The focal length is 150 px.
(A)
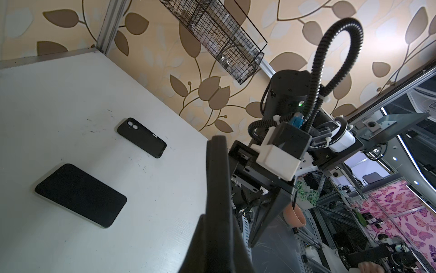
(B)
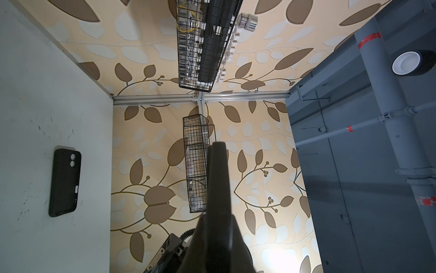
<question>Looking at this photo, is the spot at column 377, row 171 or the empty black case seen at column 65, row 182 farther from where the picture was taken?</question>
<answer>the spot at column 377, row 171</answer>
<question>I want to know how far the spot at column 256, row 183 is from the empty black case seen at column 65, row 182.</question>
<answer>72.1 centimetres</answer>
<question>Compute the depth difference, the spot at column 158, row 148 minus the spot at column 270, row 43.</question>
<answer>20.6 centimetres</answer>
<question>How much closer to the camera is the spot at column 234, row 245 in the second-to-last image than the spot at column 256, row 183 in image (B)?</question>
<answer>72.0 centimetres</answer>
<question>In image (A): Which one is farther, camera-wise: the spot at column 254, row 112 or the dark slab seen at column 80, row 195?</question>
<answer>the spot at column 254, row 112</answer>
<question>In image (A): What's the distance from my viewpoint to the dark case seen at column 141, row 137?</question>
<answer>49.8 centimetres</answer>
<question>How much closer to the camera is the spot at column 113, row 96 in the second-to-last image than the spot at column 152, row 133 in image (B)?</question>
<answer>23.4 centimetres</answer>
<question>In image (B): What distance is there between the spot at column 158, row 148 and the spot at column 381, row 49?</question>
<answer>205.5 centimetres</answer>
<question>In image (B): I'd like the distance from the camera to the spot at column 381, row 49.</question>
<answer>137.9 centimetres</answer>
